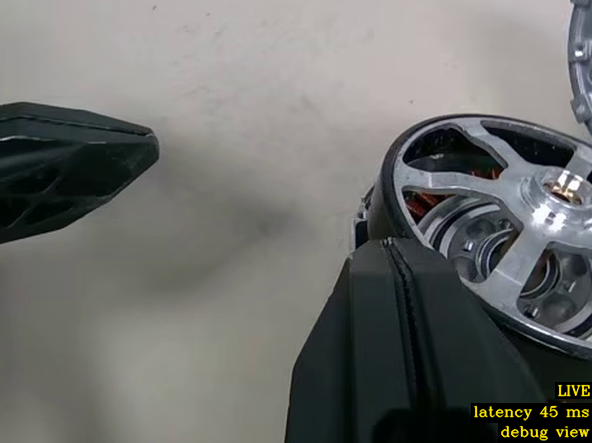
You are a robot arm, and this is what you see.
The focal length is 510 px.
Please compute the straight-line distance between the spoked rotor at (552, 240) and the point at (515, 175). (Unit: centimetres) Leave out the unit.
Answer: 2.3
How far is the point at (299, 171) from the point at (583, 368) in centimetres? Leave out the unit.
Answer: 12.4
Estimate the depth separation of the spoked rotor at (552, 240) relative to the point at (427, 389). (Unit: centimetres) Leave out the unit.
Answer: 5.7
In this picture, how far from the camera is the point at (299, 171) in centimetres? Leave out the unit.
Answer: 19.9
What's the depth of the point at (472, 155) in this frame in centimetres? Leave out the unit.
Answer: 14.7
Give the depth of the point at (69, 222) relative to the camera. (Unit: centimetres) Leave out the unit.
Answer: 13.0
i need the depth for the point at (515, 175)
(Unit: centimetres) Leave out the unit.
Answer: 13.3
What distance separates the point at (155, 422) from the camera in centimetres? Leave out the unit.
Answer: 14.9
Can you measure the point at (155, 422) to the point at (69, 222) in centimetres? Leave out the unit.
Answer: 6.2
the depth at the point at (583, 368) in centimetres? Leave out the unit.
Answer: 10.1
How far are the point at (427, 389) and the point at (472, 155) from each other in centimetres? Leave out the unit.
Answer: 10.2
